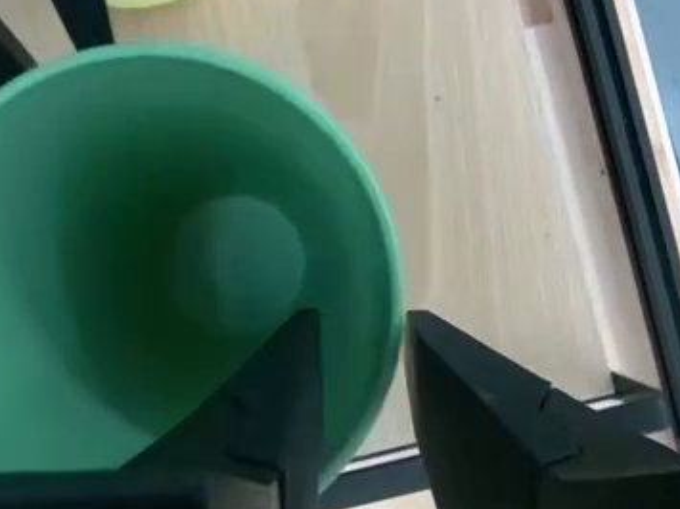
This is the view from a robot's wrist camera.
the point at x=324, y=96 depth value (meters) = 0.226
distance camera to the point at x=45, y=165 (meters) = 0.125
line length the point at x=506, y=263 to the point at x=98, y=272 (meters) = 0.140
the point at x=292, y=104 or the point at x=112, y=217 in front = point at x=292, y=104
range to the point at x=98, y=272 (meters) = 0.166
depth at the point at x=506, y=263 (meters) = 0.229
the point at x=46, y=286 depth estimate (meters) = 0.144
